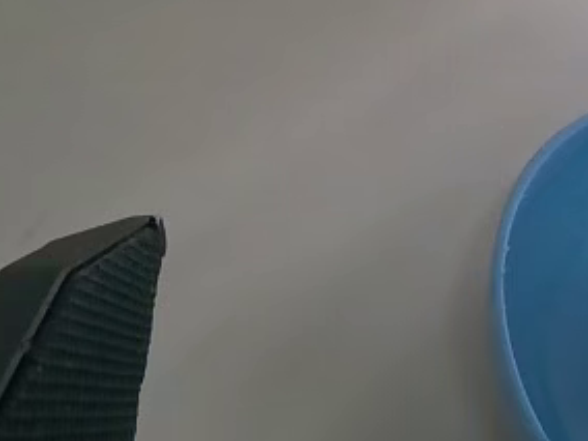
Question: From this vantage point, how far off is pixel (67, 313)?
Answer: 7.7 centimeters.

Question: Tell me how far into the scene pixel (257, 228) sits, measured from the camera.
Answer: 23.6 centimeters.

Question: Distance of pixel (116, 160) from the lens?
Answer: 24.4 centimeters.

